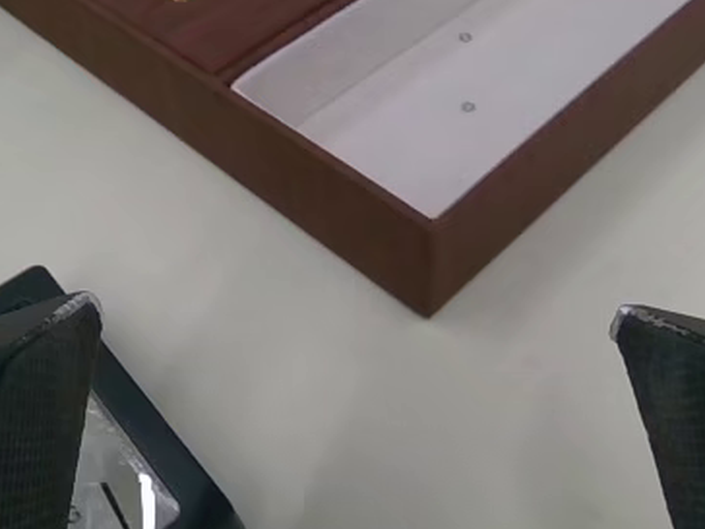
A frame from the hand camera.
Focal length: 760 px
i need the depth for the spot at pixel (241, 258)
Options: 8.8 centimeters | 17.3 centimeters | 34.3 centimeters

17.3 centimeters

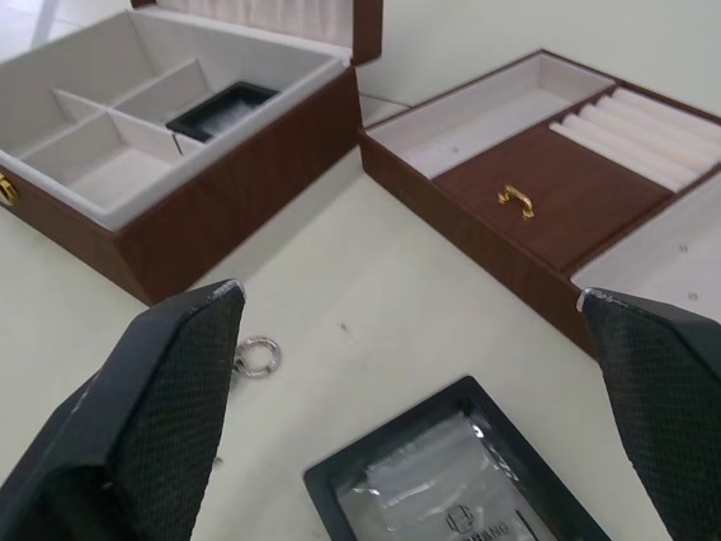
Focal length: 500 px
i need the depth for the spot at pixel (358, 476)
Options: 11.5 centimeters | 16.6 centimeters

16.6 centimeters

